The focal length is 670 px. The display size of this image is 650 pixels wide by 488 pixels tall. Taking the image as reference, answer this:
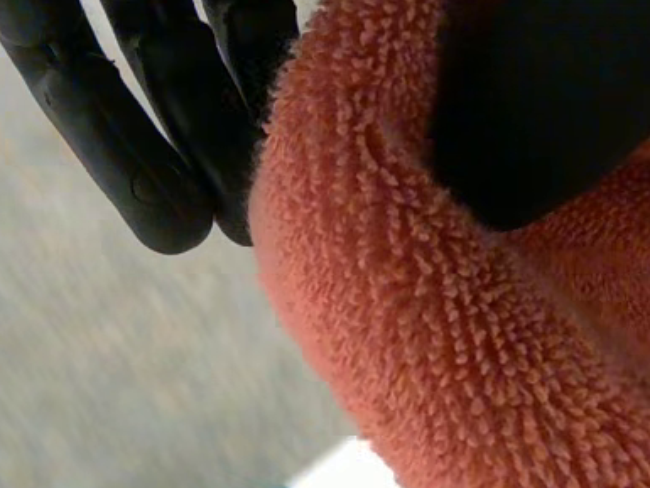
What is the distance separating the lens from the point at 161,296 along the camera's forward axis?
0.623 metres

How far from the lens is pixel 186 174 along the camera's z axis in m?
0.125

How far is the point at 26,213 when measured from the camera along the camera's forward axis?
593mm

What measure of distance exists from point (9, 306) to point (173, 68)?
542 mm

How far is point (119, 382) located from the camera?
618mm

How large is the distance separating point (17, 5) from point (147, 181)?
36mm

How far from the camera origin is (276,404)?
650mm

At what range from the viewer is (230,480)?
644 mm

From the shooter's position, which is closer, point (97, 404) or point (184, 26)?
point (184, 26)

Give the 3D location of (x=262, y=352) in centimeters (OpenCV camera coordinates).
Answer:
(-6.1, 10.5, 64.5)

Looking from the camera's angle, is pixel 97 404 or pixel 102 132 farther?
pixel 97 404

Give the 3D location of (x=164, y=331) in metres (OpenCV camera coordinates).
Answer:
(-0.151, 0.083, 0.624)

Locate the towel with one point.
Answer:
(549, 401)

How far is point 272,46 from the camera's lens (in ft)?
0.446

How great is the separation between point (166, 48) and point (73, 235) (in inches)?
20.42

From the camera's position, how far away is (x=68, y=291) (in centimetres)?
60.5

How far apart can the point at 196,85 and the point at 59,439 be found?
57.2 centimetres
